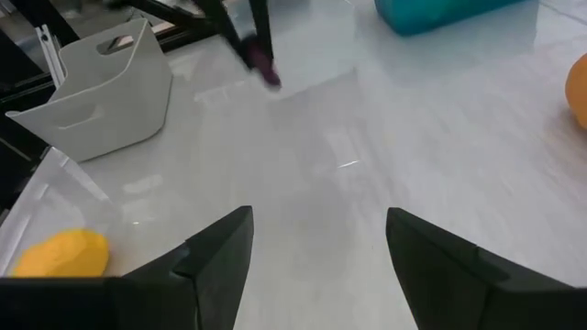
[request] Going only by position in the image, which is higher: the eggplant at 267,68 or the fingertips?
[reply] The eggplant at 267,68 is higher in the image.
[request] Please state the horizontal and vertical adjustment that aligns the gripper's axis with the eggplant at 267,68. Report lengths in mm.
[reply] Go 30 mm left and 47 mm up.
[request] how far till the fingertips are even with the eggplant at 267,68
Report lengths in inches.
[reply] 4.8 in more.
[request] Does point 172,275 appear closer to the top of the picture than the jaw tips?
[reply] No.
